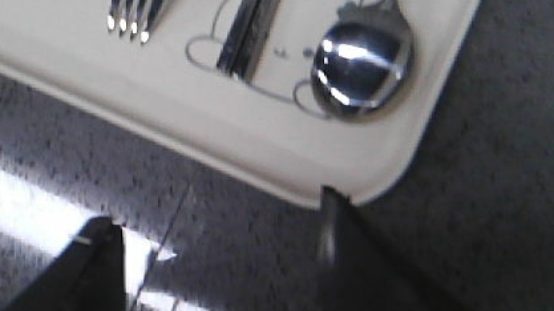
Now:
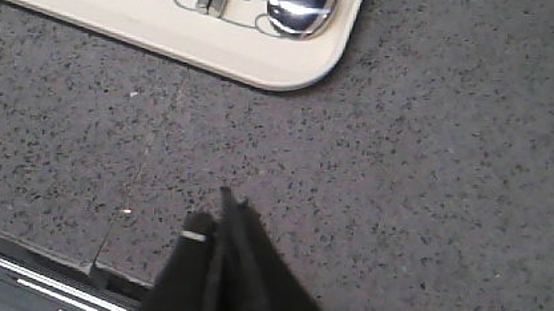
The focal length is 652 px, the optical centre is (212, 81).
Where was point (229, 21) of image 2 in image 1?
[259, 90]
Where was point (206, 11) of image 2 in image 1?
[229, 76]
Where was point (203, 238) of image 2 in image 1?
on the gripper
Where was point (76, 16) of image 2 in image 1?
[55, 82]
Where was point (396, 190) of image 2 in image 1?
out of view
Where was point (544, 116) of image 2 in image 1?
out of view
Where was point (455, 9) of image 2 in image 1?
out of view
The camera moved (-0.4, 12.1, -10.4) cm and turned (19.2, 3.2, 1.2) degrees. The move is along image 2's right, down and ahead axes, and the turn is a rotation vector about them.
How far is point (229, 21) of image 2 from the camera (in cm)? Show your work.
In image 1: (259, 90)
Lens distortion: small
Corrected for the turn = (259, 90) rotated by (-19.2, -3.2, -1.2) degrees = (227, 317)
Shift in y = 317 - 21 = 296 px
Pixels from centre = 317 - 81 = 236 px
Depth = (focal length * move down - pixels from centre * move ahead) / shift = (652 * 12.1 - 236 * (-10.4)) / 296 = (7889.2 - (-2454.4)) / 296 = 10343.6 / 296 = 34.9 cm
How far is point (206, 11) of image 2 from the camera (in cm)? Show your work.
In image 1: (229, 76)
Lens distortion: small
Corrected for the turn = (229, 76) rotated by (-19.2, -3.2, -1.2) degrees = (194, 303)
Shift in y = 303 - 11 = 292 px
Pixels from centre = 303 - 81 = 222 px
Depth = (focal length * move down - pixels from centre * move ahead) / shift = (652 * 12.1 - 222 * (-10.4)) / 292 = (7889.2 - (-2308.8)) / 292 = 10198 / 292 = 34.9 cm
